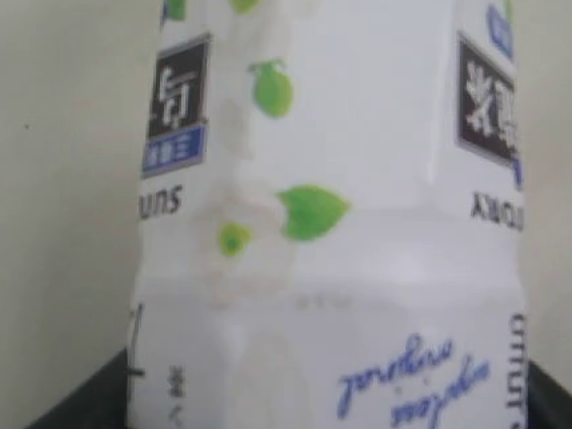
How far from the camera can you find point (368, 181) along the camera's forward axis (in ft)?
0.262

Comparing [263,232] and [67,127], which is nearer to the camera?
[263,232]

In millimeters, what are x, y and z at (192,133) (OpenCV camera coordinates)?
(-12, -11, 88)

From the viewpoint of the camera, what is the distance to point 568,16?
0.493ft

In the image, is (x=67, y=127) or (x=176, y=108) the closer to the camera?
(x=176, y=108)

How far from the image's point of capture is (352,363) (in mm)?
77

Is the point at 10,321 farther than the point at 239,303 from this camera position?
Yes

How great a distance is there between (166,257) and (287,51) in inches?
1.22

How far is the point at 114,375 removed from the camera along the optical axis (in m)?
0.101

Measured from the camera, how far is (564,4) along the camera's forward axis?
0.151 meters

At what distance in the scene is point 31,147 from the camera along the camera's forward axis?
163mm

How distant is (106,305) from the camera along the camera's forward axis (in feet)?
0.505

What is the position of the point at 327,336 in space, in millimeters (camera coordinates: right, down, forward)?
(5, 14, 77)

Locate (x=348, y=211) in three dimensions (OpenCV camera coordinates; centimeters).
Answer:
(0.8, 0.0, 7.9)

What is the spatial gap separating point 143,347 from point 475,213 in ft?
0.155

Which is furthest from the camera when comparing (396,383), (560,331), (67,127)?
(67,127)

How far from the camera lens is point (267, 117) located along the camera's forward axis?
0.269 feet

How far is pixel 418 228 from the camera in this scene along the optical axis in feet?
0.263

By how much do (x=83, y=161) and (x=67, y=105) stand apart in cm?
1.5

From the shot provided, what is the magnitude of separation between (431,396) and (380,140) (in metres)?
0.032

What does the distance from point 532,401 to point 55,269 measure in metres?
0.111

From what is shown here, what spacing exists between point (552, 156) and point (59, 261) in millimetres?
116

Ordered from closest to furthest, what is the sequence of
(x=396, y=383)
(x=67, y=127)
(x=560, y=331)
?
(x=396, y=383) → (x=560, y=331) → (x=67, y=127)
